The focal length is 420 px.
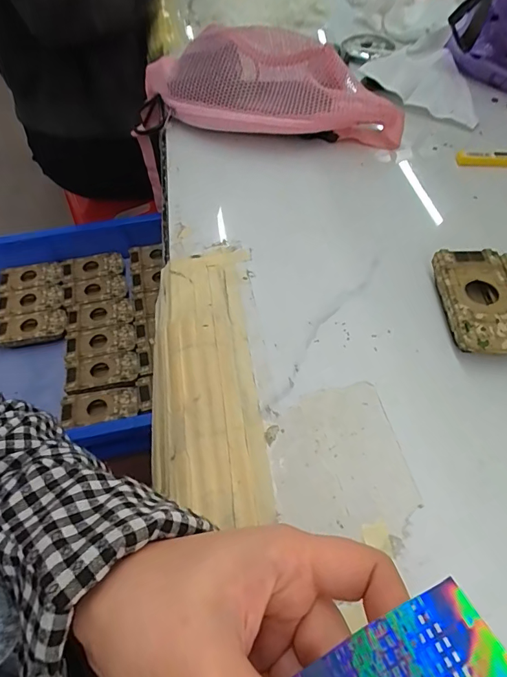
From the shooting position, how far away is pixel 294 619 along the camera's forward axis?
15.9cm

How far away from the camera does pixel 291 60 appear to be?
0.475m

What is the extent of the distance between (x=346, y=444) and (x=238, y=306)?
0.462 feet

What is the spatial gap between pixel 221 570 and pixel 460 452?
0.627 feet

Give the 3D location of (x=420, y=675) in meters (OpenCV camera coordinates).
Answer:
(0.051, 0.103, 0.128)

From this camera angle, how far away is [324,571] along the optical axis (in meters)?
0.157

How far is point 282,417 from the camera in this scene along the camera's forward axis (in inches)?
11.57

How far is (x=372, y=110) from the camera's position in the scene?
453mm

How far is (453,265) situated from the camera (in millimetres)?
338

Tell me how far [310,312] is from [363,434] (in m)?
0.109

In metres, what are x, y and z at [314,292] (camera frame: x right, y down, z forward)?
(0.053, -0.039, 0.362)

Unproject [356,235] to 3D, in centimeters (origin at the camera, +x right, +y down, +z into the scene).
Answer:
(9.9, -9.8, 40.3)

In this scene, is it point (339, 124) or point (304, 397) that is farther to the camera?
point (339, 124)

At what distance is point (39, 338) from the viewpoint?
0.618 metres

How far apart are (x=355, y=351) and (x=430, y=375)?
56 millimetres

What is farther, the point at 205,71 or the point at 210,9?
the point at 210,9

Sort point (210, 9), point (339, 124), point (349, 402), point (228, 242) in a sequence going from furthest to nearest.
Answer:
point (210, 9) > point (339, 124) > point (228, 242) > point (349, 402)

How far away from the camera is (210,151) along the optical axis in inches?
19.28

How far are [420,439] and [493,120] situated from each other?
17.38 inches

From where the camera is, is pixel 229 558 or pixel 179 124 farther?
pixel 179 124

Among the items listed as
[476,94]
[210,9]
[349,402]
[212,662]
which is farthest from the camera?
[210,9]

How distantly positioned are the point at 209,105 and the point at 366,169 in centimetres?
19.2

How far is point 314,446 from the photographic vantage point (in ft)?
0.921
